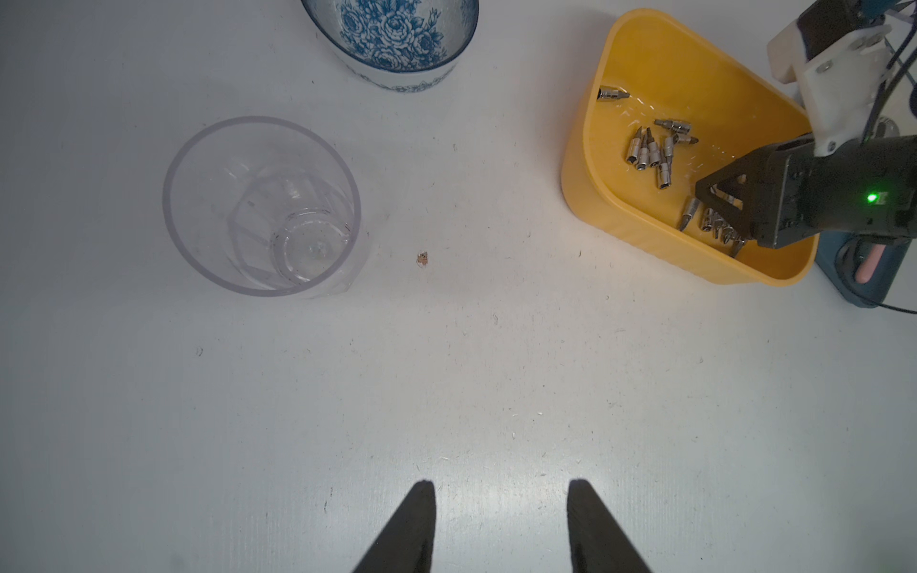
**From the fingertips, how would one move along the gripper's axes to arrive at the blue-patterned bowl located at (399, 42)? (in millimetres) Digits only. Positive means right and up and forward.**
(-59, 143, 253)

